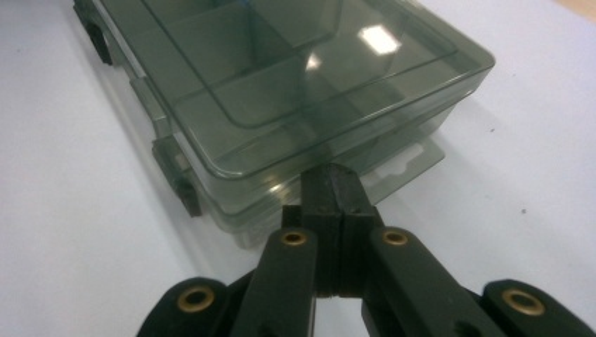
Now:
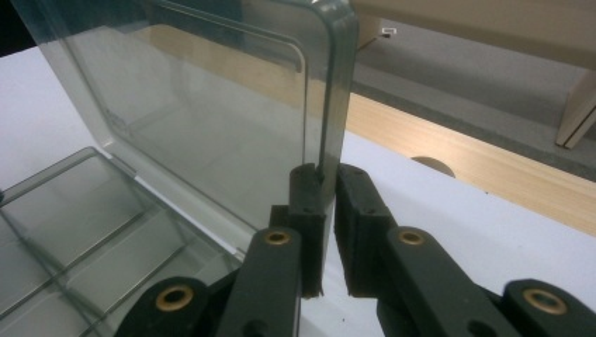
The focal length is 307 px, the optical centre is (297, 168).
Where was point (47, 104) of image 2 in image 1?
out of view
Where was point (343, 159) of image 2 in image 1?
[506, 4]
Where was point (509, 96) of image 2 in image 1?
out of view
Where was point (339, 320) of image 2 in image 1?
[486, 130]
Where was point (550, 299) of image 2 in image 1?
on the gripper
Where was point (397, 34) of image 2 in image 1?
out of view
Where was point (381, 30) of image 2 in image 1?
out of view
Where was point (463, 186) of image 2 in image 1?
out of view
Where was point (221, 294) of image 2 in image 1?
on the gripper
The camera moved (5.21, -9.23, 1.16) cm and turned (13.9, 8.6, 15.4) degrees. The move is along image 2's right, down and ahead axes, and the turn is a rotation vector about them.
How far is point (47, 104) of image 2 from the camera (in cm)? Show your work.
In image 1: out of view, so can't triangulate
Depth by eye ≈ 33.9 cm
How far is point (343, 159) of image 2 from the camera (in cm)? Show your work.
In image 1: (506, 4)
Lens distortion: small
With the camera's turn undone = (506, 4) rotated by (-13.9, -8.6, -15.4) degrees = (396, 63)
Parallax in y = 63 - 159 = -96 px
Pixels from centre = 63 - 168 = -105 px
Depth = (focal length * move down - pixels from centre * move ahead) / parallax = (307 * (-9.23) - (-105) * 1.16) / (-96) = (-2833.61 - (-121.8)) / (-96) = -2711.81 / (-96) = 28.2 cm
